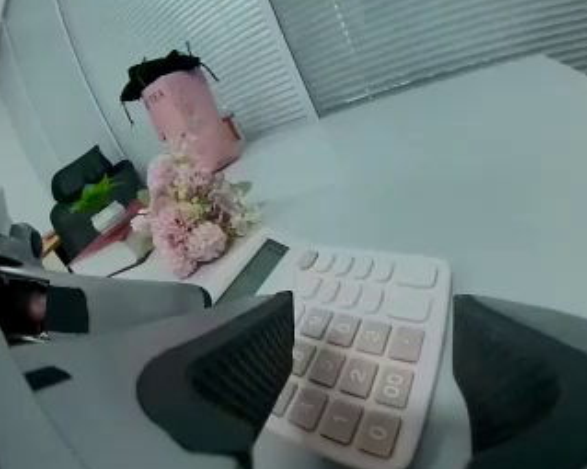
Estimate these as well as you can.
Which has the larger distance to the camera, the point at (111, 129) or the point at (484, 89)?

The point at (111, 129).

How much distance separates the camera from the point at (442, 240) in cm?

Approximately 19.0 cm.

What depth would a depth sensor at the camera report for the point at (324, 2) in cm?

Approximately 53.0 cm.

What distance is the point at (411, 140) from the camera at in cm?

Approximately 34.4 cm.

Between the point at (411, 140) and the point at (442, 240), what's the distance in cm?

Approximately 21.1 cm.

I'm checking: the point at (192, 89) further than 100 cm from the camera?

No.

Say the depth of the point at (236, 0). Give it in cm.

Approximately 60.8 cm.

how far between the point at (236, 0) and the point at (192, 89)
Give it in cm.

Approximately 28.3 cm.

